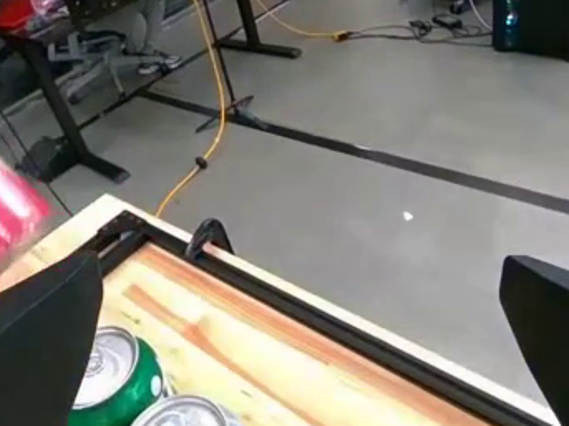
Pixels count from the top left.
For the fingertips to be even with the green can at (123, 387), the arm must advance 136 millimeters.
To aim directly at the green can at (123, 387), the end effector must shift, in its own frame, down.
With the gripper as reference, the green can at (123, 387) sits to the left.
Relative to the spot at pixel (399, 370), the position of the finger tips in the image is higher.
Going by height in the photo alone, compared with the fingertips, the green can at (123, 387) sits lower.
